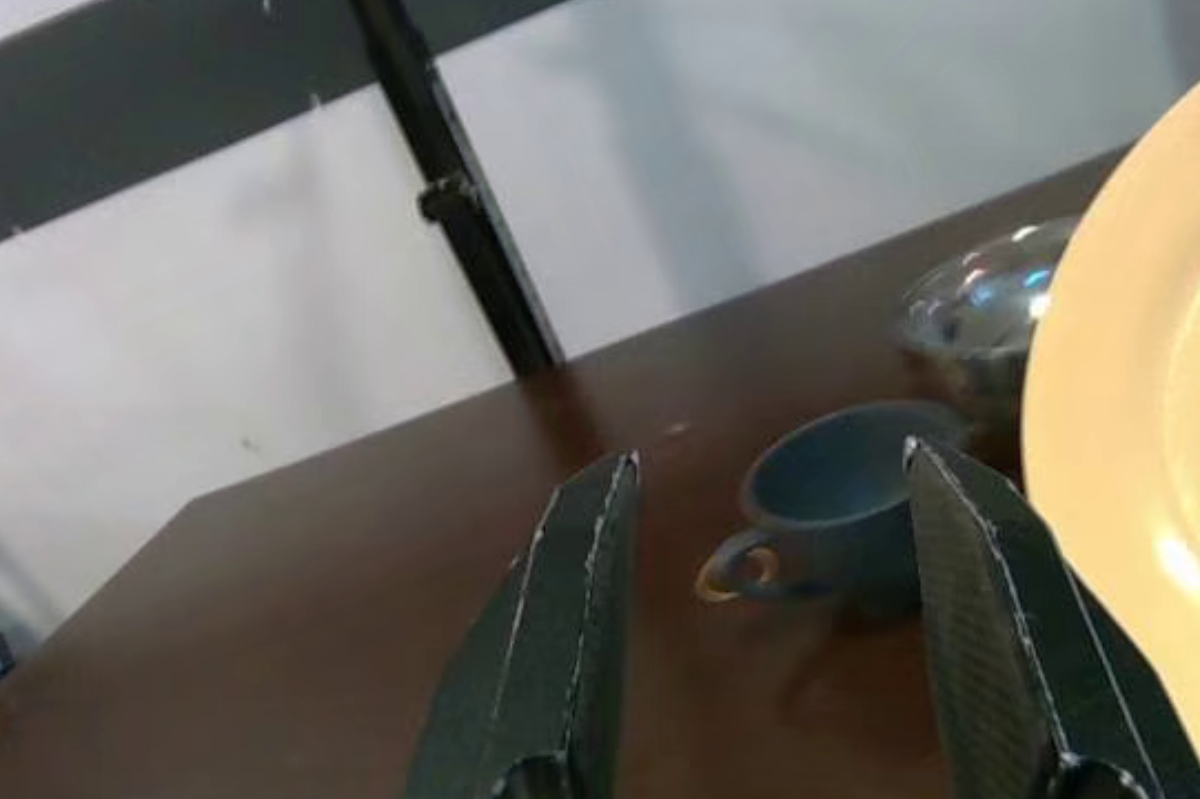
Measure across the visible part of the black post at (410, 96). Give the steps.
Real size ≈ 5.0 cm
Edge pixels: (391, 105), (442, 82)
Apparent size = √((442 - 391)² + (105 - 82)²) = 56 px
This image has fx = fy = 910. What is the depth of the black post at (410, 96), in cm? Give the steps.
Depth = focal length · real size / apparent size = 910 · 5.0 / 56 = 81.2 cm
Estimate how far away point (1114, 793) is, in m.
0.064
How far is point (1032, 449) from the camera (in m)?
0.225
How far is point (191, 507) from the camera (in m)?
0.934
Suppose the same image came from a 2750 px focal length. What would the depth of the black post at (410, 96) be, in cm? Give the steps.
Depth = focal length · real size / apparent size = 2750 · 5.0 / 56 = 245.5 cm
